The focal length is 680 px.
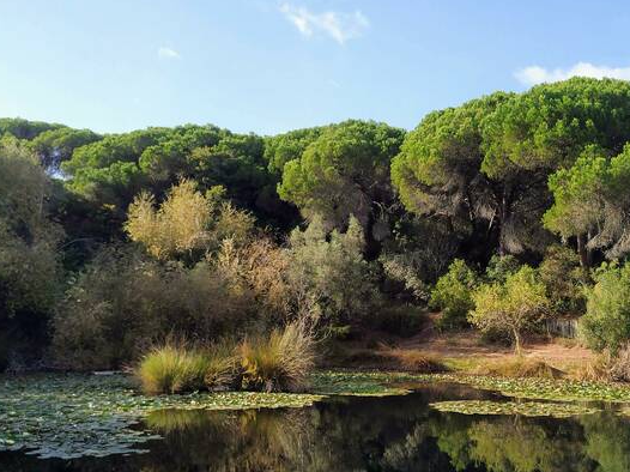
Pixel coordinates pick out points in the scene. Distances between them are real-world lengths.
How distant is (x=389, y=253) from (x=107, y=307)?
1193cm

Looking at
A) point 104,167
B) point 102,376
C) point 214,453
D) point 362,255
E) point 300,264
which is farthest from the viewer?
point 104,167

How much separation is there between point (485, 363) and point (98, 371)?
11023mm

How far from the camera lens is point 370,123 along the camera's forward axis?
31.1 meters

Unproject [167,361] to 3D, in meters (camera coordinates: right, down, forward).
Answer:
(-3.17, 2.69, 14.64)

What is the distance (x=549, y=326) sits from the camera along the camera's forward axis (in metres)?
22.4

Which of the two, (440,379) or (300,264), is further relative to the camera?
(300,264)

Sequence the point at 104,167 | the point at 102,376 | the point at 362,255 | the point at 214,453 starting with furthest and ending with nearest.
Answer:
1. the point at 104,167
2. the point at 362,255
3. the point at 102,376
4. the point at 214,453

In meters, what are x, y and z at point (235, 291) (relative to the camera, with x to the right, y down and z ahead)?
(-2.43, 1.71, 20.89)

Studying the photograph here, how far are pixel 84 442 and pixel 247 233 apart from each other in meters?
16.6

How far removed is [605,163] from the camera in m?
20.8

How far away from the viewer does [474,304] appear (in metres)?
23.5

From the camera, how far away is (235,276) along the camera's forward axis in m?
21.2

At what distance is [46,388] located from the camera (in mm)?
15179

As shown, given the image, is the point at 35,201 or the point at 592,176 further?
the point at 35,201

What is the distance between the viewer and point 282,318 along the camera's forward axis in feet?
71.8

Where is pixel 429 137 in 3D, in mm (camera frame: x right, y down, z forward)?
(4394, -3778, 26210)

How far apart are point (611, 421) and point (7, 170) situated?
20.8 meters

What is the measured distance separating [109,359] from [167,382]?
5.47 m

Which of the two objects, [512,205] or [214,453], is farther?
[512,205]

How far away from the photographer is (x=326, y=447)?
9.94m

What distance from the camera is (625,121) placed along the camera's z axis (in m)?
22.8

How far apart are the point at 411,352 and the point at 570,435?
11055mm
